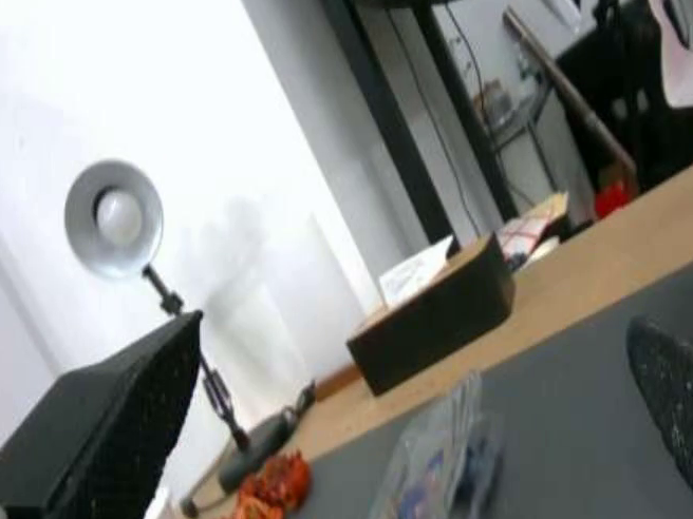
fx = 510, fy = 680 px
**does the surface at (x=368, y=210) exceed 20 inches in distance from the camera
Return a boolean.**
true

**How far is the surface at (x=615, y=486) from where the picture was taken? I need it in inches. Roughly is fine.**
approximately 13 inches

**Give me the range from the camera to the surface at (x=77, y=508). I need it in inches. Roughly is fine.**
approximately 3 inches

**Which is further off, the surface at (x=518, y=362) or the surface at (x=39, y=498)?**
the surface at (x=518, y=362)

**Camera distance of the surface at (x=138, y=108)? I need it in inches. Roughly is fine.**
approximately 42 inches

